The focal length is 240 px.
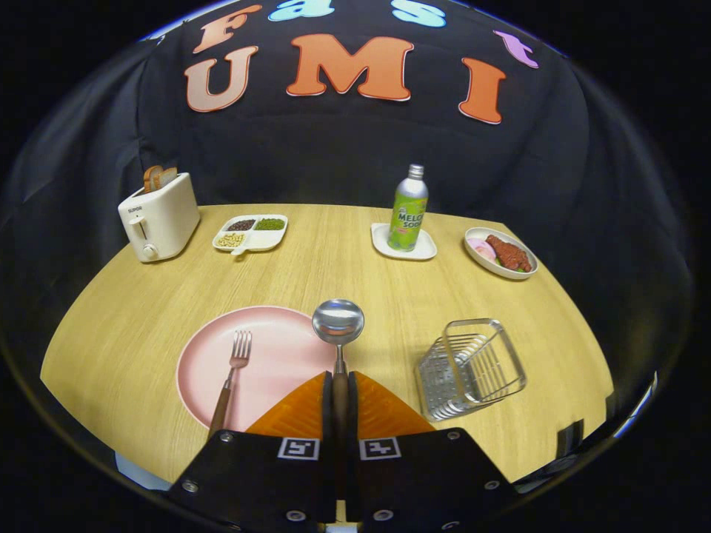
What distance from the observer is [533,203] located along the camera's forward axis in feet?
2.219

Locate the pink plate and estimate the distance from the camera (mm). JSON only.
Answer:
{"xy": [275, 363], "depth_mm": 258}

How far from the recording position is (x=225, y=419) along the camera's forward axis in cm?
18.1

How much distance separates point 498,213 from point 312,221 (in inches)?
25.46

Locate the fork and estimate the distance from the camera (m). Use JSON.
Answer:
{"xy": [229, 377], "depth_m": 0.220}

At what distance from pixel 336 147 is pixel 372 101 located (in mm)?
190

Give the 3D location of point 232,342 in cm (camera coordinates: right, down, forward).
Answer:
(-15.7, 11.2, 27.0)

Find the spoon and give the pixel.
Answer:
(338, 322)

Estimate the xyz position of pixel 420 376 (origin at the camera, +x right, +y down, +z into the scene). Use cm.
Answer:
(7.7, 14.5, 24.8)

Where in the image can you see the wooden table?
(119,332)

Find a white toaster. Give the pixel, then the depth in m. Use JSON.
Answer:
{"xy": [159, 215], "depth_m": 0.339}

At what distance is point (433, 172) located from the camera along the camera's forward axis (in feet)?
2.139

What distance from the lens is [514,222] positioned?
0.749 meters

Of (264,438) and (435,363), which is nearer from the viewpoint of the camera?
(264,438)

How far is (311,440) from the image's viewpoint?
6.3cm

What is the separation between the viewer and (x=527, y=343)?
306mm

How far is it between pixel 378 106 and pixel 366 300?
575 mm

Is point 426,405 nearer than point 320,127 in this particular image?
Yes

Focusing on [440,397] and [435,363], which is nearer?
[440,397]

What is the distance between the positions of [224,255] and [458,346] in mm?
447

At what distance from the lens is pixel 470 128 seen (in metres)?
0.539

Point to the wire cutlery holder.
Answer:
(471,366)

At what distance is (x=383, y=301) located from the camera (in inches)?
14.56
